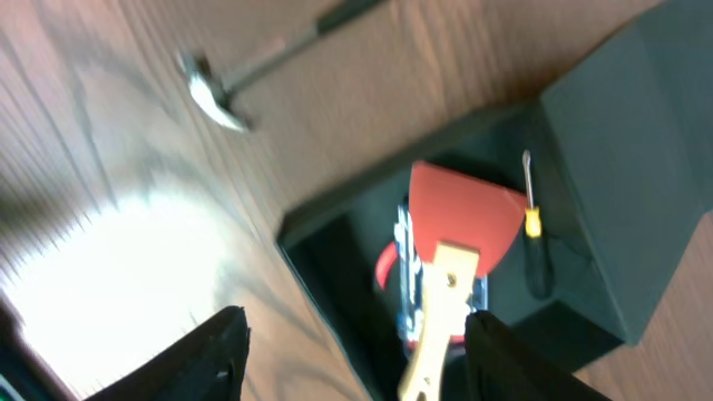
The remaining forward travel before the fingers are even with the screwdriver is 19 cm.
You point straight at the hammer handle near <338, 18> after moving 2 cm left and 8 cm up.
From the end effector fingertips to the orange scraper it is 18 cm.
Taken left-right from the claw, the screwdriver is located 16 cm right.
